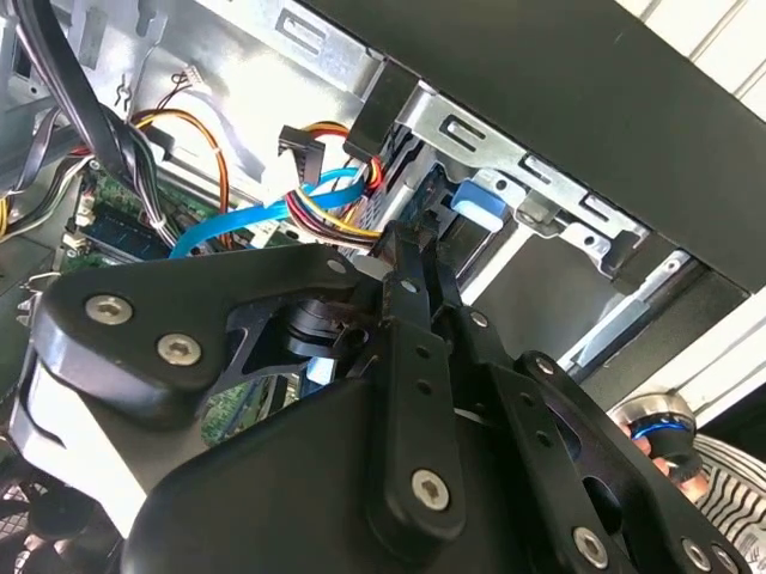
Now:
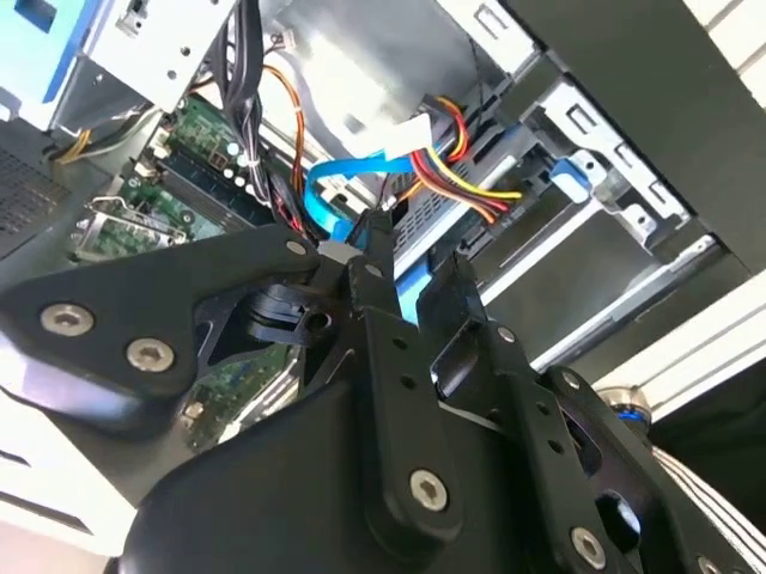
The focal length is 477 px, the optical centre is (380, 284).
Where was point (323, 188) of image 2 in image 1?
[252, 234]
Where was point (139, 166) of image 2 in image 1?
[67, 238]
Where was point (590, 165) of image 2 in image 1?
[502, 184]
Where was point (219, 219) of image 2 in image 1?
hidden
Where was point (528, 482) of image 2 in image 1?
on the gripper
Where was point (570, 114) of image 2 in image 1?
[446, 128]
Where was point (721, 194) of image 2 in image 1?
[679, 199]
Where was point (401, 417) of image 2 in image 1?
on the gripper
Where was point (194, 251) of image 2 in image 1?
on the gripper
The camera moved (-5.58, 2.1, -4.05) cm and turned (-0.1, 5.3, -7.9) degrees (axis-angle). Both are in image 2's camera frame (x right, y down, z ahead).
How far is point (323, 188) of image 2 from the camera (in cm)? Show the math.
In image 1: (252, 234)
Lens distortion: small
Corrected for the turn = (252, 234) rotated by (0.1, -5.3, 7.9) degrees = (212, 211)
Shift in x = 212 − 323 = -111 px
Pixels from centre = 212 − 380 = -168 px
Depth = (focal length × move right − pixels from centre × move ahead) ÷ shift = (477 × (-5.58) − (-168) × (-4.05)) ÷ (-111) = (-2661.66 − 680.4) ÷ (-111) = -3342.06 ÷ (-111) = 30.1 cm
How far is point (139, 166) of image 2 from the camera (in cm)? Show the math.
In image 1: (67, 238)
Lens distortion: small
Corrected for the turn = (67, 238) rotated by (0.1, -5.3, 7.9) degrees = (10, 185)
Shift in x = 10 − 139 = -129 px
Pixels from centre = 10 − 380 = -370 px
Depth = (focal length × move right − pixels from centre × move ahead) ÷ shift = (477 × (-5.58) − (-370) × (-4.05)) ÷ (-129) = (-2661.66 − 1498.5) ÷ (-129) = -4160.16 ÷ (-129) = 32.2 cm
